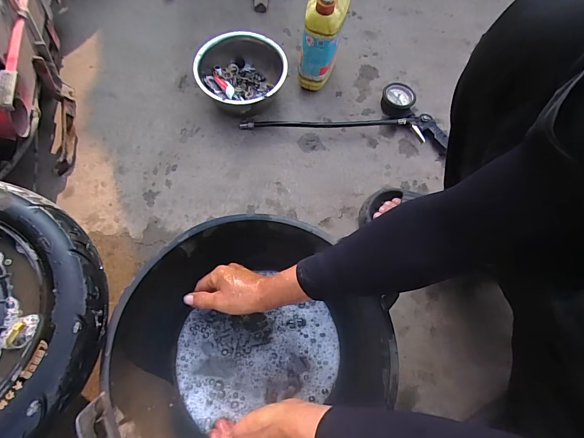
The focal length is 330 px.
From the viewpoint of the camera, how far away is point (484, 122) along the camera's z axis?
303mm

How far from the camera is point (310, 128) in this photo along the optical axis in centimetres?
69.7

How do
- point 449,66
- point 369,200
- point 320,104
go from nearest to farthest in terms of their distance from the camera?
point 369,200 → point 320,104 → point 449,66

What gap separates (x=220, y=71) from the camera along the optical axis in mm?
702

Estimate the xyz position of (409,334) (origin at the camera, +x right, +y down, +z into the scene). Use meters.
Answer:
(0.209, 0.205, 0.584)

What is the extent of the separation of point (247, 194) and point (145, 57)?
16.24 inches

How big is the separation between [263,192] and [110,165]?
30.9 centimetres

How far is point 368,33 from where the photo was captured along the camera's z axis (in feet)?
2.77

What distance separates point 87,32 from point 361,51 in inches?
25.27

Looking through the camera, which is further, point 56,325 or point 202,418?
point 202,418

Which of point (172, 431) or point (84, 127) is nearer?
point (172, 431)

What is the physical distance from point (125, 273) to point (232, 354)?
24.1 centimetres

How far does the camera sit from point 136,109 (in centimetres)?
70.8

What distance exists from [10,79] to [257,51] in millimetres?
436

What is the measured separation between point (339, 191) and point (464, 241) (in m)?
0.37

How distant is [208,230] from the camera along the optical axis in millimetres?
495

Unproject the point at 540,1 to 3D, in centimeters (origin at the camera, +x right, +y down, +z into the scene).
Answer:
(20.0, -17.5, 26.6)

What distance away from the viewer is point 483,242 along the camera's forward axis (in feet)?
1.03

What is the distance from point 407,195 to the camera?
631mm

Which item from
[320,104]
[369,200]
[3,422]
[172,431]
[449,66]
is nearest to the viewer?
[3,422]

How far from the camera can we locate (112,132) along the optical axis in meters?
0.69

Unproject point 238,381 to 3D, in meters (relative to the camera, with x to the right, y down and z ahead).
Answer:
(-0.085, 0.258, 0.522)

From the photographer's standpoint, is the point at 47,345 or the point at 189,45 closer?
the point at 47,345
